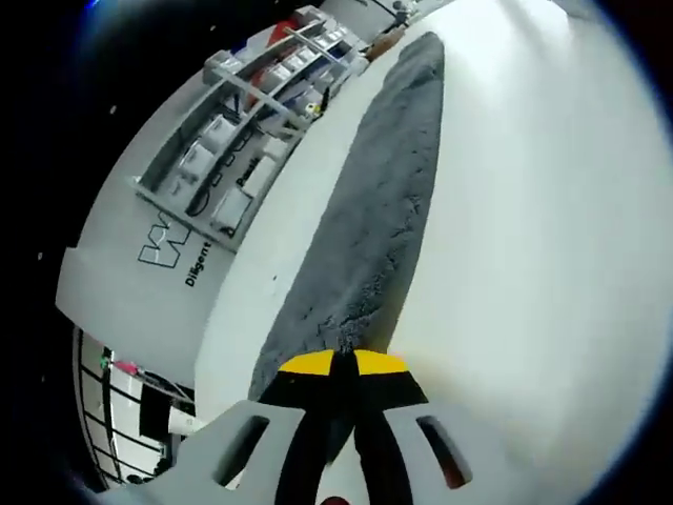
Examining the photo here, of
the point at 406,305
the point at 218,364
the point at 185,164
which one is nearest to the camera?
the point at 406,305

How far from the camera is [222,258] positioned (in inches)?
87.80

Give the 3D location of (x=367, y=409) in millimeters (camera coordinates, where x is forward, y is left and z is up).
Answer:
(64, -10, -56)

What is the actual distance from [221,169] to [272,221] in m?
2.285

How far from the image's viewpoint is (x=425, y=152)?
0.170 metres

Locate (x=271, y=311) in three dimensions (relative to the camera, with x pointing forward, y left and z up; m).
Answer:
(0.276, 0.090, -0.078)

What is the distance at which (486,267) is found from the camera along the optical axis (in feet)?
0.310

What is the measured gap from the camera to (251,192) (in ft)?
6.660

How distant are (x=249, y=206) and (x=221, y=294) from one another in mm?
1381

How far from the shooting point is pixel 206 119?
2.060 metres

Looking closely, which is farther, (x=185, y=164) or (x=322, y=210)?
(x=185, y=164)

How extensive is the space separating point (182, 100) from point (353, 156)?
127.13 inches

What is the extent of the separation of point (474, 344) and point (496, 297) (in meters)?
0.024

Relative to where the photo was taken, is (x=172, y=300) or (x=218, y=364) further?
(x=172, y=300)

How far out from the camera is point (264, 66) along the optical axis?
2431 mm

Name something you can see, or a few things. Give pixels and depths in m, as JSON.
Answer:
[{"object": "towel", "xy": [379, 210], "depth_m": 0.175}]

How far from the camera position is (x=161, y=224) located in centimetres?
182.4

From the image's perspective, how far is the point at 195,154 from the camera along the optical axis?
1.518m
